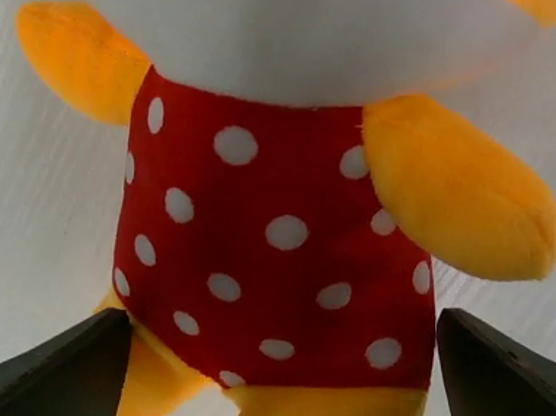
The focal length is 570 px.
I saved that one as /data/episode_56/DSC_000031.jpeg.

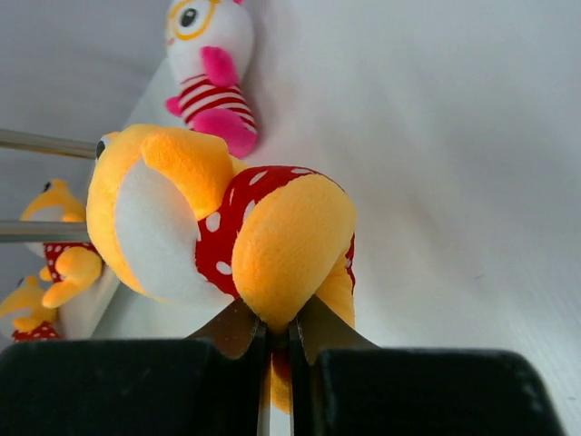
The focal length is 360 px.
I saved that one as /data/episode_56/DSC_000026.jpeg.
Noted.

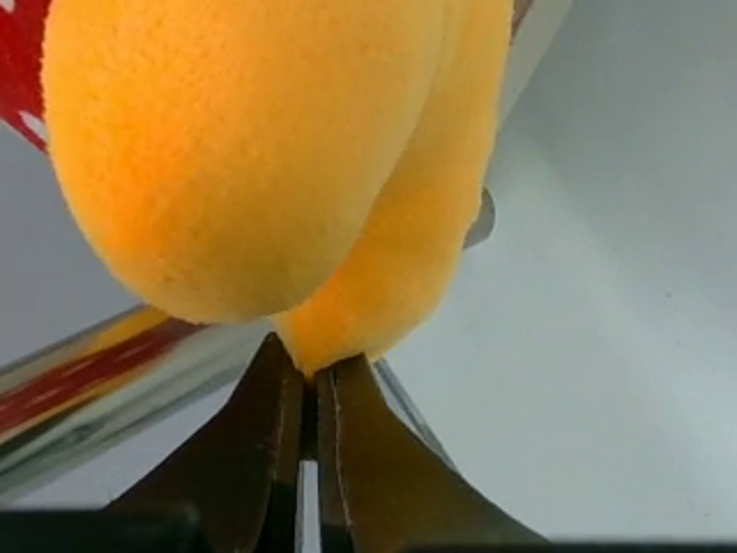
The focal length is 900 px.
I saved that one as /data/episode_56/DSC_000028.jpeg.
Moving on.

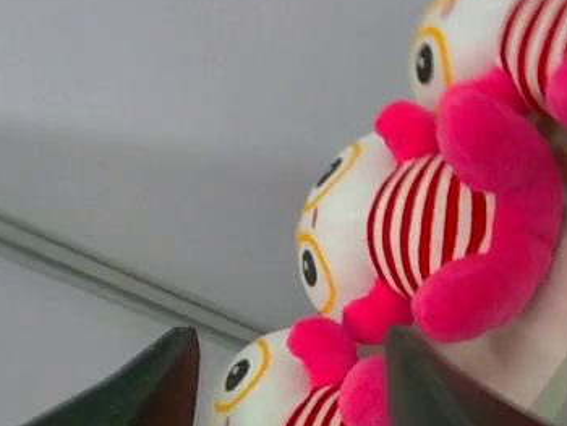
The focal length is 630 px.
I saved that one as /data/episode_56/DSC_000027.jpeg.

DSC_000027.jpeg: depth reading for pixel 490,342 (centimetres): 32
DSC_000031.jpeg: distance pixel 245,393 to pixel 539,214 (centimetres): 7
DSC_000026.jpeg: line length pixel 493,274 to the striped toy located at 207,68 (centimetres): 29
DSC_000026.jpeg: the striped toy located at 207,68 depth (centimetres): 33
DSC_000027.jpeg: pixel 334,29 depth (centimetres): 58
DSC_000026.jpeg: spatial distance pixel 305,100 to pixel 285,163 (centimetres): 7
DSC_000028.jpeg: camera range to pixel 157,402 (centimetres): 19
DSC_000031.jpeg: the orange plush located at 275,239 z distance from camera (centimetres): 11
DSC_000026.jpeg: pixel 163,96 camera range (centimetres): 58
